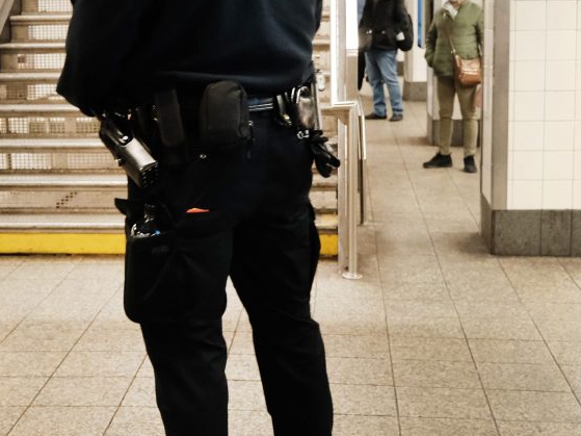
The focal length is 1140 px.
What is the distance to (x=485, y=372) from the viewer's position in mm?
4414

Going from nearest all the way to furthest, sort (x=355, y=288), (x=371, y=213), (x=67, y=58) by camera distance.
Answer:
(x=67, y=58) < (x=355, y=288) < (x=371, y=213)

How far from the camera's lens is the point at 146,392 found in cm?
413

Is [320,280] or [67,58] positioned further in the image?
[320,280]

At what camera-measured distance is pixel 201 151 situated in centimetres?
249

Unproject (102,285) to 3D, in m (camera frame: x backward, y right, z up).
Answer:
(-5.74, -0.95, -0.34)

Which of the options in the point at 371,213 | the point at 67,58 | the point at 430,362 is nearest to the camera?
the point at 67,58

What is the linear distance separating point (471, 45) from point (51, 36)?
10.9ft

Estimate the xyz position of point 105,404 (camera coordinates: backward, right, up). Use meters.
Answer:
(-4.02, -0.65, -0.65)

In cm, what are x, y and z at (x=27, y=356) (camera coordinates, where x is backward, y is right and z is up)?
(-460, -106, -55)

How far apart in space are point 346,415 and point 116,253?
2841 mm

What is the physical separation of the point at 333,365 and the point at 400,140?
7495 mm

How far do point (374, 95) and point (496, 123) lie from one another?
695 cm

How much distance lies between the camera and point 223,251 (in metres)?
2.56

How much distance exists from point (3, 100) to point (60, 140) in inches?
27.7

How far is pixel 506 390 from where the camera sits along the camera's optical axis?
4.19 metres

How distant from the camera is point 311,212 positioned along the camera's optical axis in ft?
9.23

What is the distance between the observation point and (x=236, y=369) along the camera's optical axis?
4433 mm

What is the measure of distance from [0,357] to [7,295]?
3.41 feet

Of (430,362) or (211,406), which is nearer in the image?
(211,406)

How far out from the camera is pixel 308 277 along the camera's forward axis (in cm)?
278

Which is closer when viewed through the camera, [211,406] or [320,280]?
[211,406]

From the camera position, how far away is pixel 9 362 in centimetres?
452
